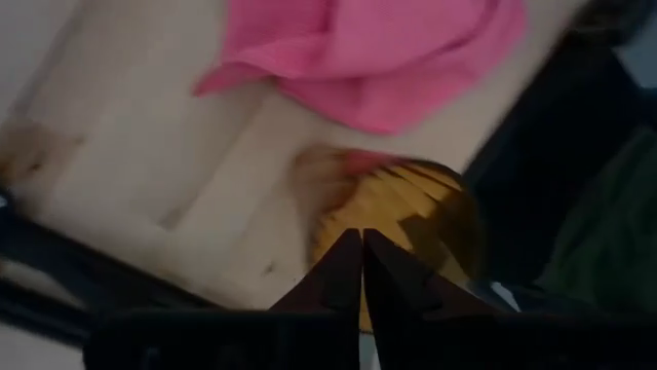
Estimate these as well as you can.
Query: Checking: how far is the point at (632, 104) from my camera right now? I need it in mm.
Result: 337 mm
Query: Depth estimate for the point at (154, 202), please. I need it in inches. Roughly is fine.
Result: 11 in
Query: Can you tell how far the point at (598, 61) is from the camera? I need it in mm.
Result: 312 mm
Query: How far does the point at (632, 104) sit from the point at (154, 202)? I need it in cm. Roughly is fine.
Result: 47 cm
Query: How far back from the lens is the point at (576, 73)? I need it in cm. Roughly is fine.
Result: 32 cm
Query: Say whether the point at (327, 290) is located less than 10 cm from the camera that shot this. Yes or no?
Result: yes
